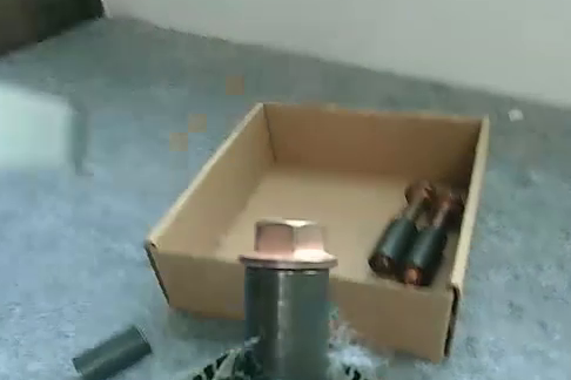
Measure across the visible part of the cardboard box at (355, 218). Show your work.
Actual span ~ 15.2 cm
Edges: (189, 185), (470, 242)
Span in the image = sqrt((470 - 189)**2 + (242 - 185)**2) = 287 px
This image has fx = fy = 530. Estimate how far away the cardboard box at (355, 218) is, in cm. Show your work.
Distance from the camera = focal length * actual span / span in the image = 530 * 15.2 / 287 = 28.1 cm
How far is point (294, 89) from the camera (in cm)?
48.8
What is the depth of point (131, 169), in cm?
40.9
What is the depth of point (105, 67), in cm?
56.3
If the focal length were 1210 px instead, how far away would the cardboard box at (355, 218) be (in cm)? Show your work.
Distance from the camera = focal length * actual span / span in the image = 1210 * 15.2 / 287 = 64.1 cm
